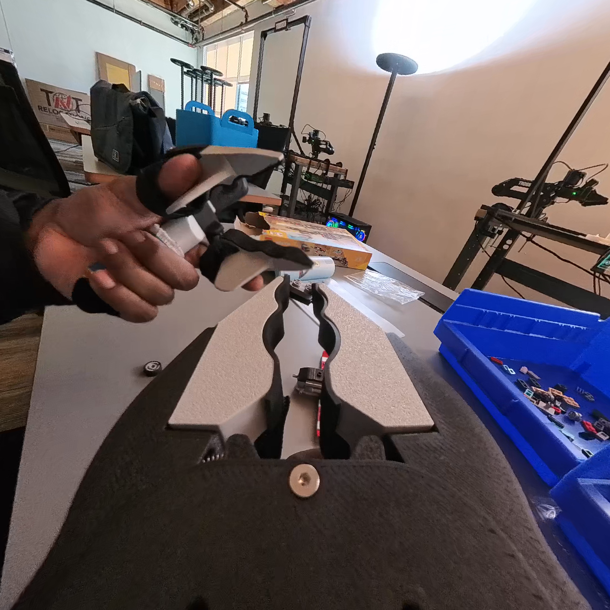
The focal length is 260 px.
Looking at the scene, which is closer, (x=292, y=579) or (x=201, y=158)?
(x=292, y=579)

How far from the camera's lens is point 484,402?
0.30 meters

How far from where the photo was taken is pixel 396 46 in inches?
104.88

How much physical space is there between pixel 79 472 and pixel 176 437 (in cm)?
17.0

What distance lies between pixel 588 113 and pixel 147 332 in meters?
2.90

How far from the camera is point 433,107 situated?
2.49 m

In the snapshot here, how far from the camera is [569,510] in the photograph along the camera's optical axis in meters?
0.18

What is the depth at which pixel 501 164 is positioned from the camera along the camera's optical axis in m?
2.16

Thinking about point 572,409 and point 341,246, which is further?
point 341,246

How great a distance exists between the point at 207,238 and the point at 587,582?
0.38 meters

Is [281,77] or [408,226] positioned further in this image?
[281,77]

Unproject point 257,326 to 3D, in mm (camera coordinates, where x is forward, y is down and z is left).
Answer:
(97, 8, 18)

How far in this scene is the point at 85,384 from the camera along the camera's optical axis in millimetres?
214

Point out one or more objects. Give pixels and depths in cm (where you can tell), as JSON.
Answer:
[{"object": "clear bag", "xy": [382, 287]}, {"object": "lego box", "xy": [313, 240], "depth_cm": 57.2}, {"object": "blue bin", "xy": [515, 333], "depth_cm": 38.8}, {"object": "rolled booklet", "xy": [321, 267], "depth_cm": 48.8}]

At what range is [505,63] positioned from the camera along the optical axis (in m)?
2.04

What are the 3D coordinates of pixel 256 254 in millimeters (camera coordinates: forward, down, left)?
(214, -42, 41)

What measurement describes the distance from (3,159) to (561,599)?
5.929 ft

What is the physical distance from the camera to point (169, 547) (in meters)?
0.04
